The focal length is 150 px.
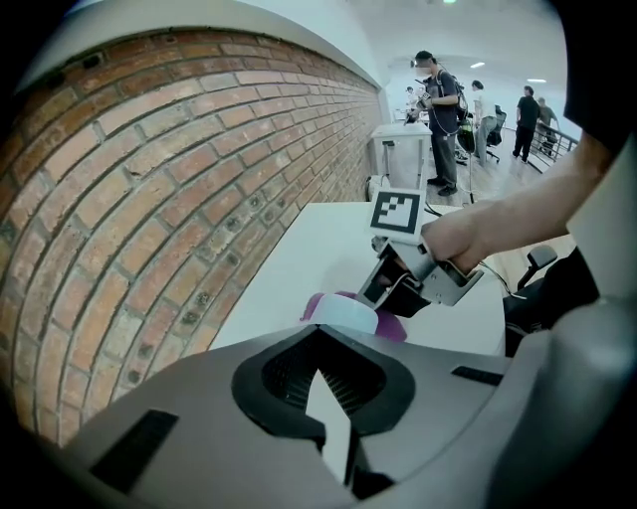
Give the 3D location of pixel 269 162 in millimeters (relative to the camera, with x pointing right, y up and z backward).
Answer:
(-151, 288, -422)

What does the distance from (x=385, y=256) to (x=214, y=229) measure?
359mm

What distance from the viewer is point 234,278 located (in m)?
0.374

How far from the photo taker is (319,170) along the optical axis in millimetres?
684

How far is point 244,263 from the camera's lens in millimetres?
397

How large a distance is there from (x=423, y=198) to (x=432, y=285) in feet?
0.328

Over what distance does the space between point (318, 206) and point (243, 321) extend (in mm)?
474

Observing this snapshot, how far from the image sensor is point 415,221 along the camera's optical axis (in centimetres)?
14.4

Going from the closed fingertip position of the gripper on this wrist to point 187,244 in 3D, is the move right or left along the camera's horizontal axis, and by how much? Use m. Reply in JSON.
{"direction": "left", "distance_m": 0.285}

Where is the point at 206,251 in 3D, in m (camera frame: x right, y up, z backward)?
(-0.255, 0.005, -0.303)

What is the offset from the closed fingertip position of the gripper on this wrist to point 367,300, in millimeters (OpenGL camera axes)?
(55, -6, -67)

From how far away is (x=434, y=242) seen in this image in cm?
13.6

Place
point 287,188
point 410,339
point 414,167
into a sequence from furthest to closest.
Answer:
point 414,167 > point 287,188 > point 410,339

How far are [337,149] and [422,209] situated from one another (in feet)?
3.023

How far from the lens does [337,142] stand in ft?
2.694

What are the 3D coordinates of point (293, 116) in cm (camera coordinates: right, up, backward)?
(-9.3, 53.5, -46.5)

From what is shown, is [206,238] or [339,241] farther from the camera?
[339,241]

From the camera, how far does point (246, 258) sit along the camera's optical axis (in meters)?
0.402

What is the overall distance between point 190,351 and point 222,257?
25.3cm

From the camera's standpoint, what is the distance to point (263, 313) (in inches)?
13.65

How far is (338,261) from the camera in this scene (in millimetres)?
387

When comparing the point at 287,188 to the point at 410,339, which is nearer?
the point at 410,339

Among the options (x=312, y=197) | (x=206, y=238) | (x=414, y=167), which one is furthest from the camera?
(x=414, y=167)

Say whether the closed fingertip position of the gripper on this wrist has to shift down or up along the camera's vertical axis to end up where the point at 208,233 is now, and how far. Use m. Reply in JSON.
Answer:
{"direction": "up", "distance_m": 0.100}

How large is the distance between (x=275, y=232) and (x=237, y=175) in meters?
0.209

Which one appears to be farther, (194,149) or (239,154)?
(239,154)

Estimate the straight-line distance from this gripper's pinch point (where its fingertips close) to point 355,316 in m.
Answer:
0.029
